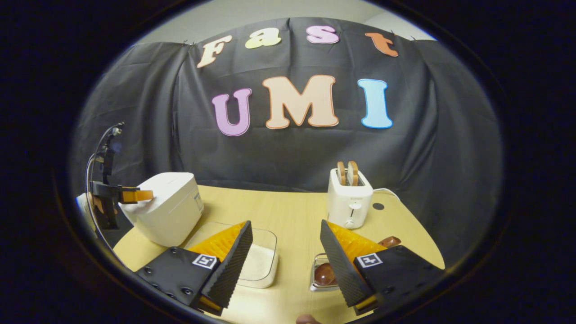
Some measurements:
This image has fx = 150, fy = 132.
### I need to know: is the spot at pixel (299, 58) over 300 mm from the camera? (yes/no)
yes

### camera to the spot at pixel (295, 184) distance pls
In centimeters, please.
The depth is 83.2 cm.

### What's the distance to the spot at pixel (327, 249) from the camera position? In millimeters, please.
Roughly 106 mm from the viewpoint.

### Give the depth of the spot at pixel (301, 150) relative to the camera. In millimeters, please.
Somewhere near 760 mm.

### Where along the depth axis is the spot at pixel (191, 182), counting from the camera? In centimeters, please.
Close to 39.2 cm.

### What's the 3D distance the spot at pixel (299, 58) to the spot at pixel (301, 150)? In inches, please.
I get 24.0 in.

